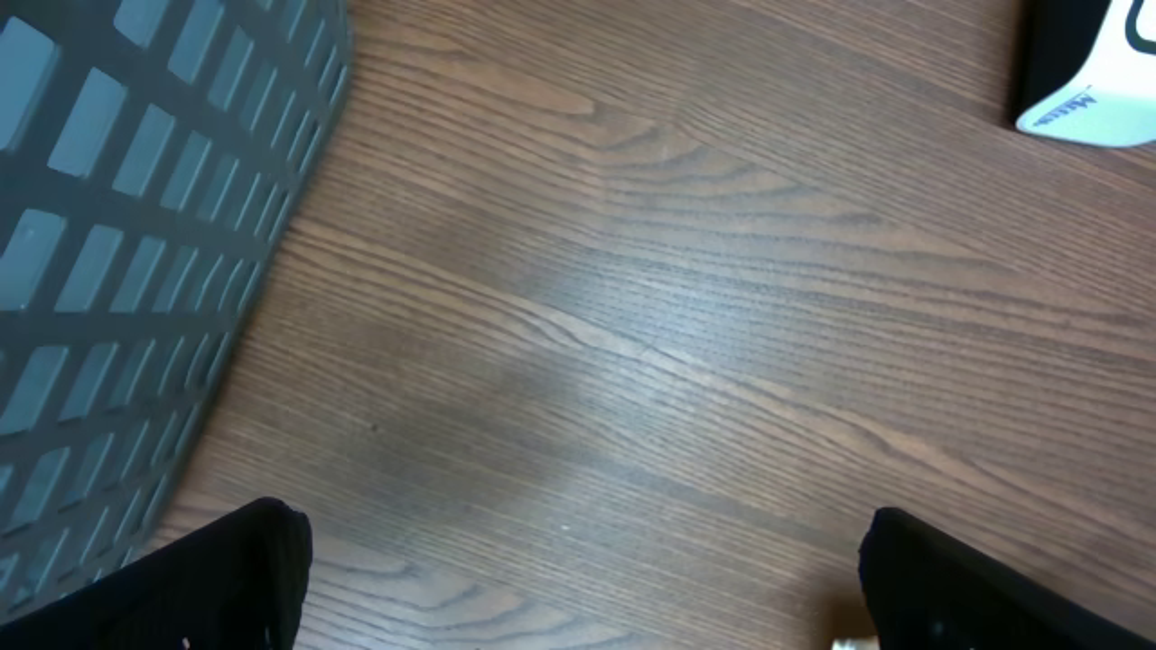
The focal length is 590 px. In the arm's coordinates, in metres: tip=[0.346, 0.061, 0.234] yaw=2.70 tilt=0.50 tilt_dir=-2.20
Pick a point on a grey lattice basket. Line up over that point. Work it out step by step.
Grey lattice basket: at (174, 96)
Spot straight below the gripper: (534, 400)
Gap right in the picture ≈ -0.110 m
Gap up in the picture ≈ 0.102 m
Picture right, in the arm's axes = (cos(yaw), sin(yaw)) = (cos(2.70), sin(2.70)) = (-0.904, 0.427)
Picture up, in the arm's axes = (-sin(yaw), cos(yaw)) = (-0.427, -0.904)
Move = gap right · picture right + gap up · picture up = -0.110 · (-0.904, 0.427) + 0.102 · (-0.427, -0.904) = (0.056, -0.139) m
Target = tip + move = (0.346, 0.061) + (0.056, -0.139) = (0.402, -0.078) m
Distance to move = √(0.056² + (-0.139)²) = 0.150 m
Lined up before moving (within 0.02 m)? 0.150 ≥ 0.02, so no
